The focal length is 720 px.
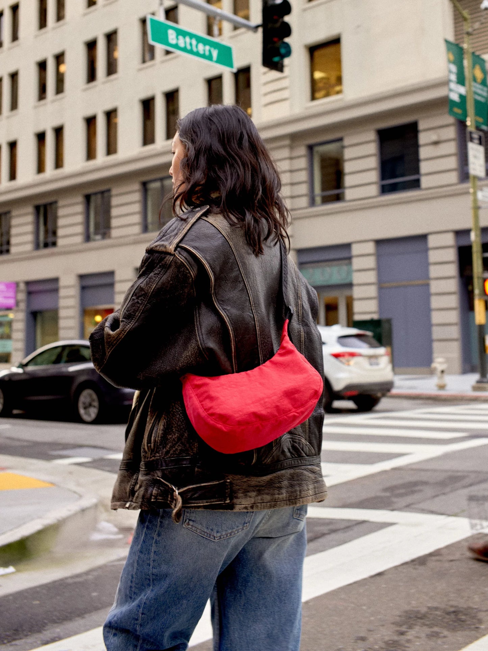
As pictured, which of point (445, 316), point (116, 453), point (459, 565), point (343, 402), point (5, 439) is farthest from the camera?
point (445, 316)

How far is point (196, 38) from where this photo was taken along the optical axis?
37.0 feet

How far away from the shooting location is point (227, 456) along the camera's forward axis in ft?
5.41

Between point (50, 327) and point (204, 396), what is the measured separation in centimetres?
3074

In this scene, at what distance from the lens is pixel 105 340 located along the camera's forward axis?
1.70m

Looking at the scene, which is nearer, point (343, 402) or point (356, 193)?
point (343, 402)

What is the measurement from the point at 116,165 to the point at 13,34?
10363 mm

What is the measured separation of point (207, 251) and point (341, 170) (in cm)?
2174

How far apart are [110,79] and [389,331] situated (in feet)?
54.3

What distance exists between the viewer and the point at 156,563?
1662 mm

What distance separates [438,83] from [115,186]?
13555 mm

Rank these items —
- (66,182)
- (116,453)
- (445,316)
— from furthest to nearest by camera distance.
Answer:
1. (66,182)
2. (445,316)
3. (116,453)

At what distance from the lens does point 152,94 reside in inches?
1070

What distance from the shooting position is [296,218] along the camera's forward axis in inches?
918

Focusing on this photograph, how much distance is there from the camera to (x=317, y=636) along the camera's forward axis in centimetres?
318

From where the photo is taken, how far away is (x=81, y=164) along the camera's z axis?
29422mm

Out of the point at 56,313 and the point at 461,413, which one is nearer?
the point at 461,413

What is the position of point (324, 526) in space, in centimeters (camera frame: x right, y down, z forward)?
(58, 145, 524)

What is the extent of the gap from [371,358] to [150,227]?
16.0 m

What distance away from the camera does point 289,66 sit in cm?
2344

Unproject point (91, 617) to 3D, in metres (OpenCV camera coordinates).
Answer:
(-0.75, 1.44, 3.57)

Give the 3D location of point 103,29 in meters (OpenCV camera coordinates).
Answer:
(-5.59, -11.79, 28.91)
